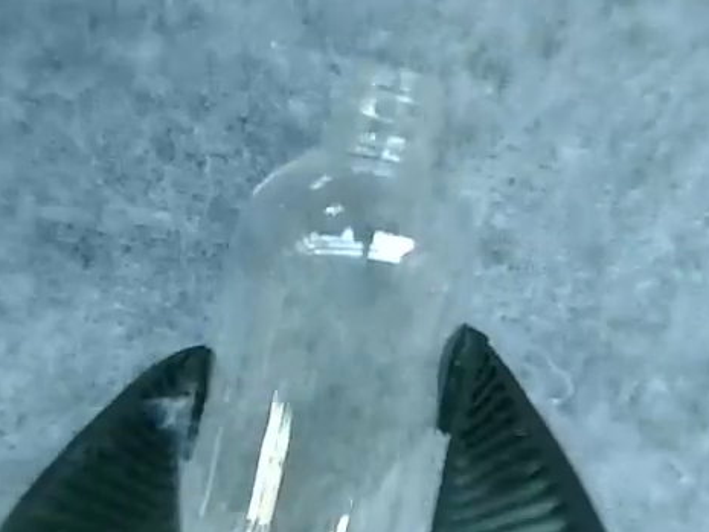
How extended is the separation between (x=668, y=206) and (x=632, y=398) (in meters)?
0.04

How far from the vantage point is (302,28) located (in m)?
0.12

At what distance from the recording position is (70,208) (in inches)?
4.98

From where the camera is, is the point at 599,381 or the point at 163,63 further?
the point at 599,381

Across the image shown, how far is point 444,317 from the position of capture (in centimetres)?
13.3

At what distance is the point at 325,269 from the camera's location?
4.98 inches

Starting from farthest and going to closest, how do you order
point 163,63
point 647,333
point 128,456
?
point 647,333 > point 163,63 > point 128,456

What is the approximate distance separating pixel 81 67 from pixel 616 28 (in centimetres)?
9.7

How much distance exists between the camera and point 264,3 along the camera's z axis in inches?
4.69

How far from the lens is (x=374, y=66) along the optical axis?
0.407 ft

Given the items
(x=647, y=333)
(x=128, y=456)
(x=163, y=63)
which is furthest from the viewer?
(x=647, y=333)

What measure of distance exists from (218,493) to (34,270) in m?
0.06

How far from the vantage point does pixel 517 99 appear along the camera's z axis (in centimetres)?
12.8

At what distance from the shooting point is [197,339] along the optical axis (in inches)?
5.32

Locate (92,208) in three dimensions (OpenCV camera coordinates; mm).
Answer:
(-49, -11, 127)

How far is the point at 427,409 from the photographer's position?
138mm

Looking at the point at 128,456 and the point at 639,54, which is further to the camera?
the point at 639,54

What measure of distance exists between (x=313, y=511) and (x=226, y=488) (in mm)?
18

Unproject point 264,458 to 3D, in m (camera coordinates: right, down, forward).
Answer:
(-0.018, 0.038, 0.138)

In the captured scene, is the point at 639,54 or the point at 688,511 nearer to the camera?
the point at 639,54

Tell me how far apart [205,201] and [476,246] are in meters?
0.05

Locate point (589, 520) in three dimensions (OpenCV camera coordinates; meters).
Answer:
(0.028, 0.030, 0.084)

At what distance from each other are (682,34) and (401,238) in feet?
0.21
